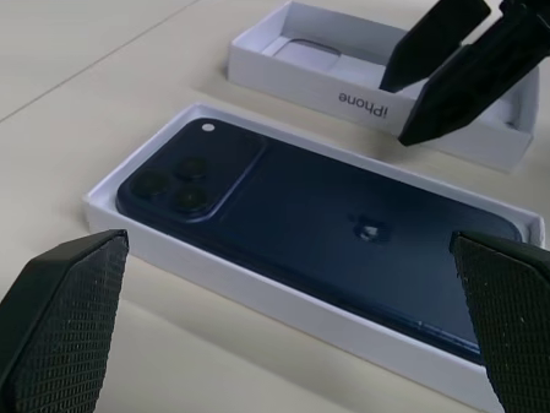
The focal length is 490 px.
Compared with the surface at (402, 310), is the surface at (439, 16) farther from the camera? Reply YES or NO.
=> YES
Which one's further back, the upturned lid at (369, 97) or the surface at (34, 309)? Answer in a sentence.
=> Of the upturned lid at (369, 97) and the surface at (34, 309), the one farther from the camera is the upturned lid at (369, 97).
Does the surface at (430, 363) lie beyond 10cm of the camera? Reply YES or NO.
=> YES
